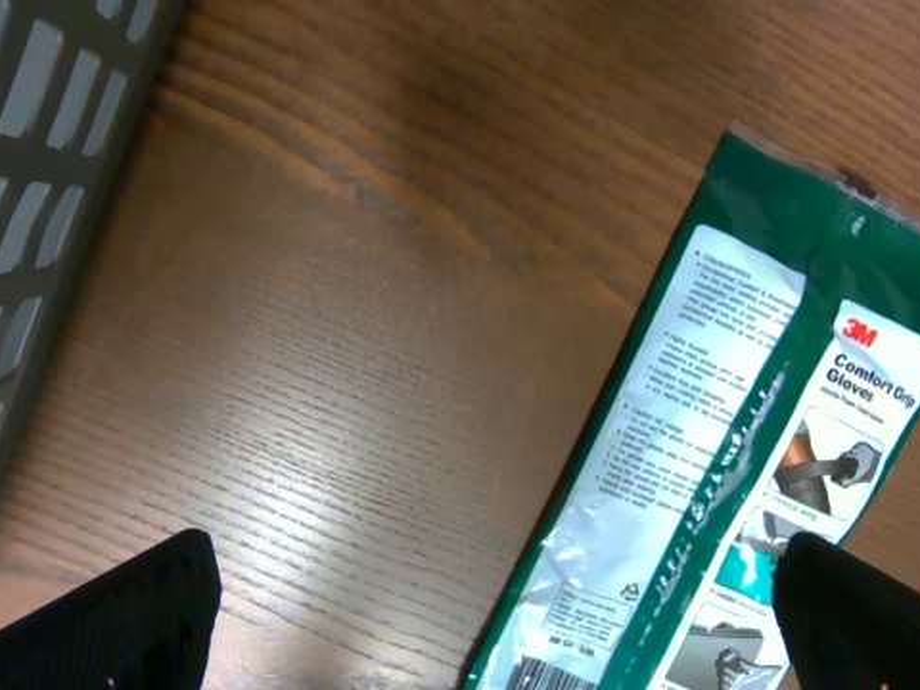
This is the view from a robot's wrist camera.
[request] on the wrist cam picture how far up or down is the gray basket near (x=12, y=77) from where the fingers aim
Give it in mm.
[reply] up: 66 millimetres
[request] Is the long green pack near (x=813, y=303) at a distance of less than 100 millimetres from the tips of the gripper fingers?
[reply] no
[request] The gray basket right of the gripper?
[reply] no
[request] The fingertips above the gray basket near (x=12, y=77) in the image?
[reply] no
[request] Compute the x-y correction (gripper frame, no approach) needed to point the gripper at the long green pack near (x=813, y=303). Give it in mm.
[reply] right: 132 millimetres, down: 23 millimetres
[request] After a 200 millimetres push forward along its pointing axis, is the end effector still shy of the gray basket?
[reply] no
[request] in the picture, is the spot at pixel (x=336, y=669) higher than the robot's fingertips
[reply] no
